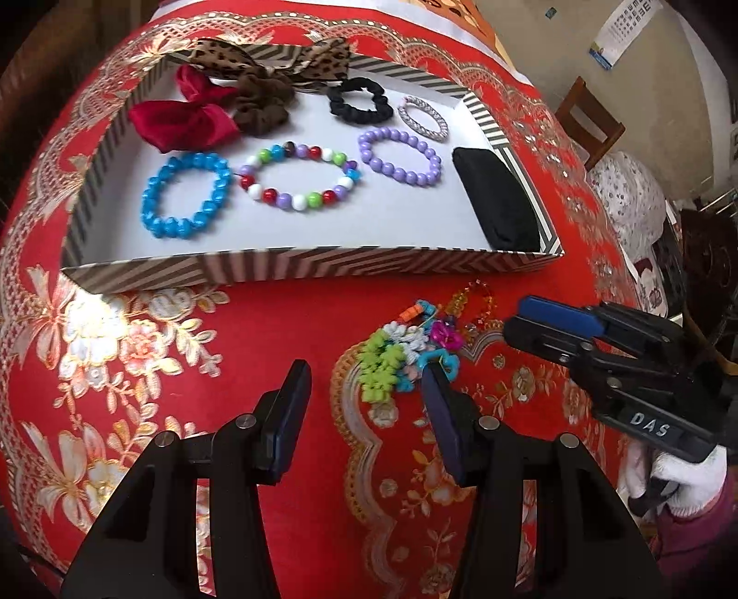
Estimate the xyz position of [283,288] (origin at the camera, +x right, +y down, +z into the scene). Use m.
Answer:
(-0.043, -0.007, 0.146)

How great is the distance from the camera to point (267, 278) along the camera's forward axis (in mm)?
135

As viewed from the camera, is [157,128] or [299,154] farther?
[299,154]

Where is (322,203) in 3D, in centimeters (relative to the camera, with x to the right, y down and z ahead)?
(-2.6, -6.1, 16.8)

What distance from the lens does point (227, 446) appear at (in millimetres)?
65

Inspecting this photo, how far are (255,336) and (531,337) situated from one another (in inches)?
5.54

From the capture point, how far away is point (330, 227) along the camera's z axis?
0.17 m

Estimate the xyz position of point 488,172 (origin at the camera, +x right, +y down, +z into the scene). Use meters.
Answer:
(0.102, -0.108, 0.203)

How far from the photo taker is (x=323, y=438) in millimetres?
130

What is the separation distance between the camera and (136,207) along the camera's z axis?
12.5cm

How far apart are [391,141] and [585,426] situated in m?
0.32

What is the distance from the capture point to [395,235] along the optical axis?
0.587 ft

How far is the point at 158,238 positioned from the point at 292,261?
0.281 ft

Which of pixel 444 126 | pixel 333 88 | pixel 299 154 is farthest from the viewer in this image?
pixel 444 126

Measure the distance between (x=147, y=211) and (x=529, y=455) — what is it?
0.21m

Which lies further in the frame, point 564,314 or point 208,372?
point 564,314

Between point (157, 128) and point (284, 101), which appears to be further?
point (284, 101)

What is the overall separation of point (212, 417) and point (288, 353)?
0.05 meters

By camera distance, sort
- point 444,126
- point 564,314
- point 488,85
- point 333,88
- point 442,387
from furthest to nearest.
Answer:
point 488,85, point 444,126, point 333,88, point 564,314, point 442,387

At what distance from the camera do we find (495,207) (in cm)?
19.3

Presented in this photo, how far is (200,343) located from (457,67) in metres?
0.49

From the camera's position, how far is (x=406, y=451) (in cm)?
14.1

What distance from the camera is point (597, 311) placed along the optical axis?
0.446 feet
